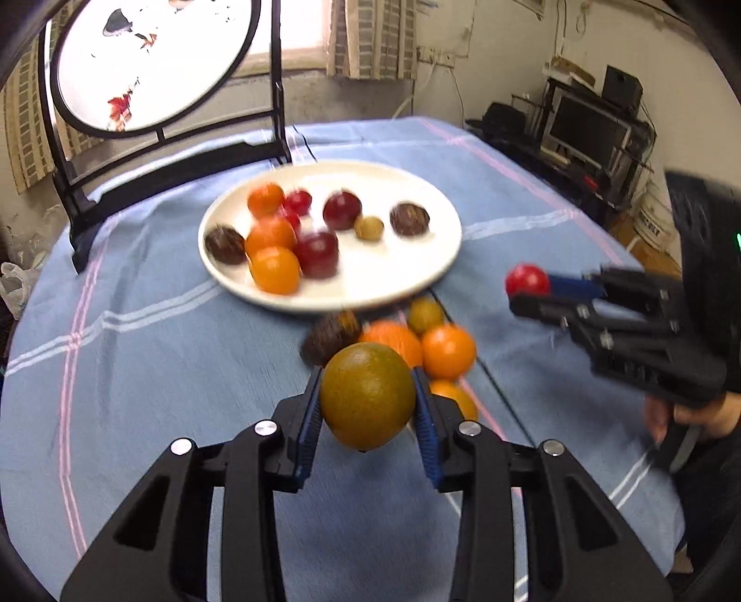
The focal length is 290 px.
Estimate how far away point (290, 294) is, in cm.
22.0
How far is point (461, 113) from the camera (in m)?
1.086
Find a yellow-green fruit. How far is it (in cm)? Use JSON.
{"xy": [366, 389], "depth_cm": 9.2}
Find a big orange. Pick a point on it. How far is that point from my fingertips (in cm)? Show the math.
Where the fingertips would meet: at (366, 379), depth ≈ 13.1 cm
Big orange: at (389, 333), depth ≈ 17.0 cm
Ahead = object depth - fingertip depth = 17.0 - 13.1 = 3.9 cm
Right of the fingertips ≈ 1.4 cm
Down from the fingertips ≈ -1.8 cm
Straight-line distance = √(ahead² + right² + down²) = √(3.9² + 1.4² + (-1.8)²) = 4.5 cm
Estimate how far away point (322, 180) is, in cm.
33.8
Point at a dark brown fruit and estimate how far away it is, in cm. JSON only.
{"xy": [225, 243], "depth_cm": 21.8}
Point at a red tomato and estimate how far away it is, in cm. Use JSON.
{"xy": [528, 279], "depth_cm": 15.5}
